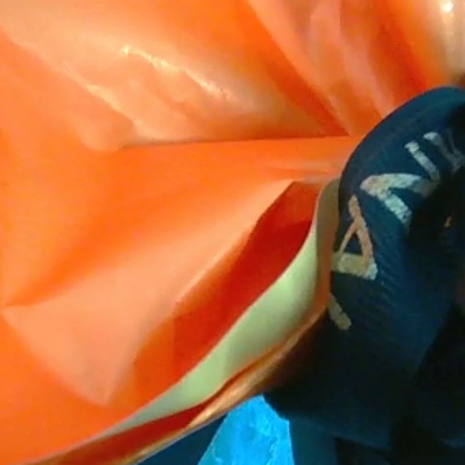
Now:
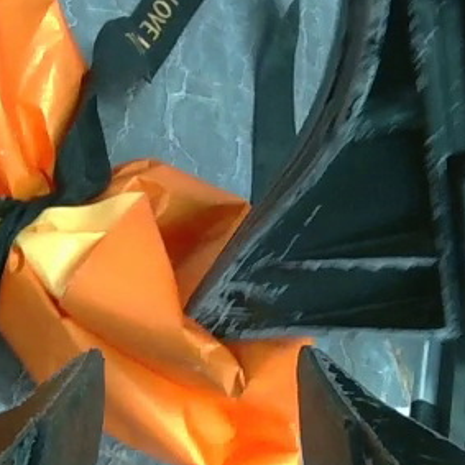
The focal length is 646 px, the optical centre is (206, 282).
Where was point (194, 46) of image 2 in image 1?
out of view
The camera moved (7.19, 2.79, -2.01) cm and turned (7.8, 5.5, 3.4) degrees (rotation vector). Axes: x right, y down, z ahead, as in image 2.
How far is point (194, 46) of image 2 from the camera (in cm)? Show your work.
Same point in image 1: out of view, so can't triangulate
Depth by eye: about 31.9 cm
